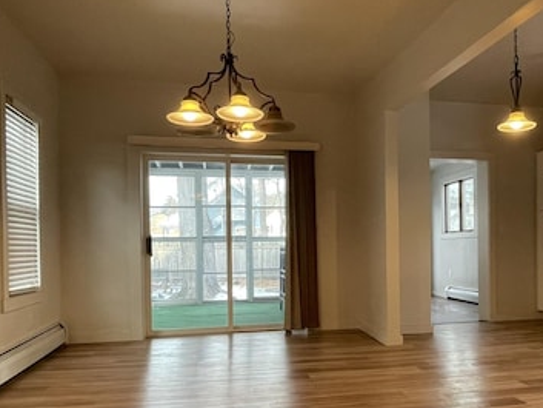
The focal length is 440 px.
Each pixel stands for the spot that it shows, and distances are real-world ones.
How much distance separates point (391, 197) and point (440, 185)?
5254mm

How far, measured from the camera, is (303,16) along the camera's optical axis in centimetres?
378

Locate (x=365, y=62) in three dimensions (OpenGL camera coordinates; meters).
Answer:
(1.01, 1.44, -4.63)

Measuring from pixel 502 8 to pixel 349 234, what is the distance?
3240mm

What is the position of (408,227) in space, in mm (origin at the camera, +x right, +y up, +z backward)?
(1665, -286, -5075)

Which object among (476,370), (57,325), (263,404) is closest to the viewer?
(263,404)

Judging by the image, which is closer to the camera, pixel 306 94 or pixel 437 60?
pixel 437 60

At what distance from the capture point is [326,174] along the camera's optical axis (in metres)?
5.56

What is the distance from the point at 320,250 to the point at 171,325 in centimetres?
214

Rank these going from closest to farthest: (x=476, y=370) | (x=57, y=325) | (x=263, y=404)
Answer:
(x=263, y=404)
(x=476, y=370)
(x=57, y=325)

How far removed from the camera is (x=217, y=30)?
410 cm

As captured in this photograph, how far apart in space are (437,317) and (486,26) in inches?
170

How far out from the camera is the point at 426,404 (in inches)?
103

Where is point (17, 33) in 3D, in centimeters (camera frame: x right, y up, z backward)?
(-213, 143, -431)

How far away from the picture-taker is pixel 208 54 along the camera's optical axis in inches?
183

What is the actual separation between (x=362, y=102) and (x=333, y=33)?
1.43 metres

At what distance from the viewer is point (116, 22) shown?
161 inches

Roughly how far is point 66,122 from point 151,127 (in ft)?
2.90

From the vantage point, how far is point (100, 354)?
4.45 m

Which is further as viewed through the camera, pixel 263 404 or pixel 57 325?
pixel 57 325

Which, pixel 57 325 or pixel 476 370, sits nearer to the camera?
pixel 476 370

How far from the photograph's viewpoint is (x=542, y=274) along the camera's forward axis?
5470 mm

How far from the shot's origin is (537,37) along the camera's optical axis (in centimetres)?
392
